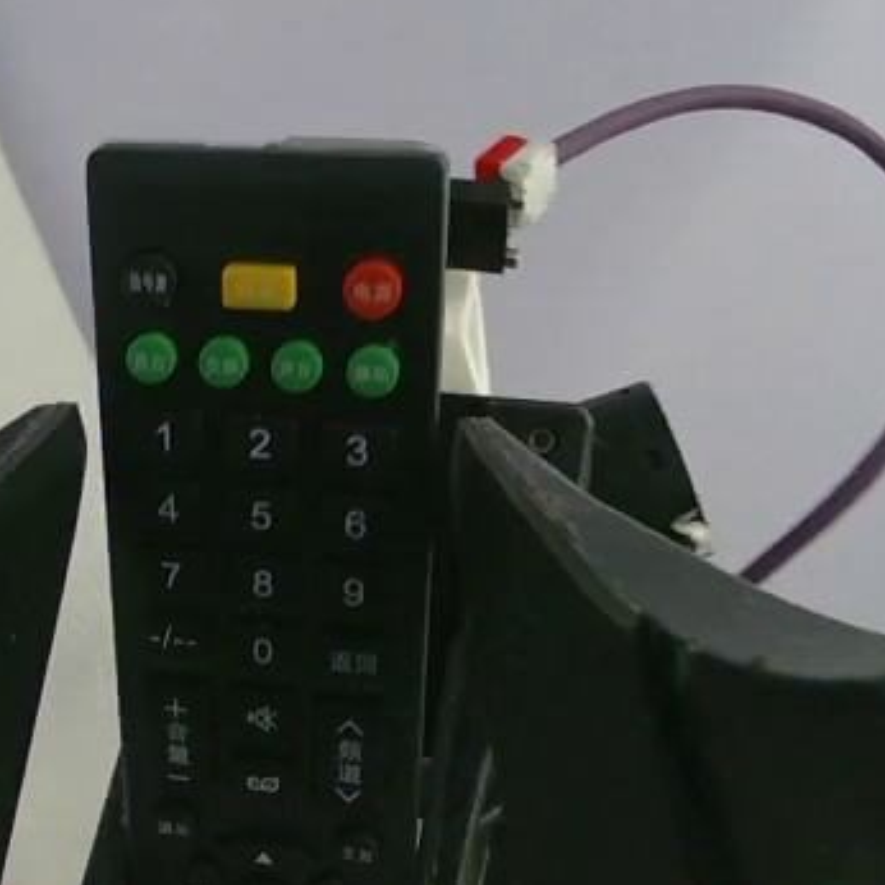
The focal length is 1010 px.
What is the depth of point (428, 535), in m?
0.139
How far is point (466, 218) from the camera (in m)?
0.236
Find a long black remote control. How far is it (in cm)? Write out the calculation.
Pixel: (264, 280)
Opposite edges: (108, 530), (433, 530)
Span in the image = 433 - 108 = 325 px
Actual span ≈ 4.6 cm
Distance = focal length × actual span / span in the image = 1010 × 4.6 / 325 = 14.3 cm
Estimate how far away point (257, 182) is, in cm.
12.9
